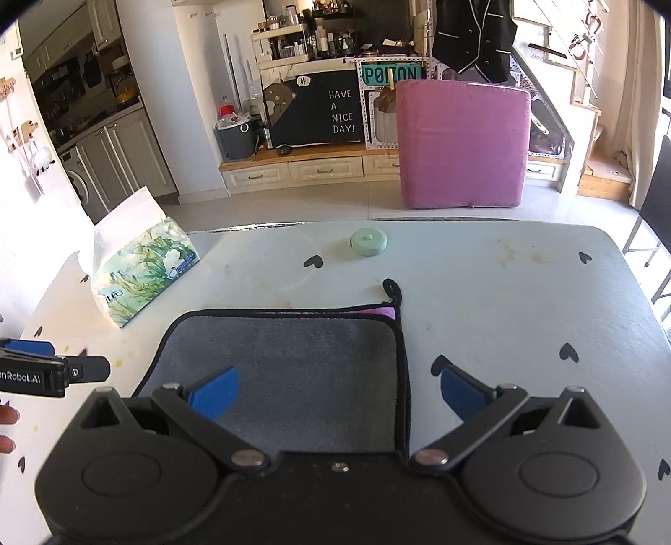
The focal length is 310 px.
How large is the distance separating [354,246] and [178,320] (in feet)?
0.854

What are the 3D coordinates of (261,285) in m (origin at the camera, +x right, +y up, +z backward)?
(-0.110, 0.007, -0.413)

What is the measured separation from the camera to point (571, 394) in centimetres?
6.9

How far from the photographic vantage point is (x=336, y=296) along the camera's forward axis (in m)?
0.386

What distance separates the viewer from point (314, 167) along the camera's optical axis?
1894mm

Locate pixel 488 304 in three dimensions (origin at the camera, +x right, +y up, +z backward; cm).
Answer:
(17.6, -1.8, -34.8)

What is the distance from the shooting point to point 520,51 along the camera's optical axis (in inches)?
44.37

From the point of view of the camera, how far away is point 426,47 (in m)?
1.276

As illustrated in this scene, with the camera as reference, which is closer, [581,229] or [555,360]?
[555,360]

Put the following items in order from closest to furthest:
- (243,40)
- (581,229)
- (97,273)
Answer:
(97,273) < (581,229) < (243,40)

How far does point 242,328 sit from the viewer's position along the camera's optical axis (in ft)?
1.169

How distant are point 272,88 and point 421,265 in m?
1.784

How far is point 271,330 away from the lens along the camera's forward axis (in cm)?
35.1

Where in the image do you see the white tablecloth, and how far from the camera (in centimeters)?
(524,302), 34.2 centimeters

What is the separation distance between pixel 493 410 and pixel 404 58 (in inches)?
72.85

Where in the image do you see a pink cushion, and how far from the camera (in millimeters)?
[461, 147], 1444 millimeters

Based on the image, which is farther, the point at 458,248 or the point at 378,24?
the point at 378,24

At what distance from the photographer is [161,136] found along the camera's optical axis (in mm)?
1733

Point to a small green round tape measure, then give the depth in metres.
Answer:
(369, 242), 0.427 metres

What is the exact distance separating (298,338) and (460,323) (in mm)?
184
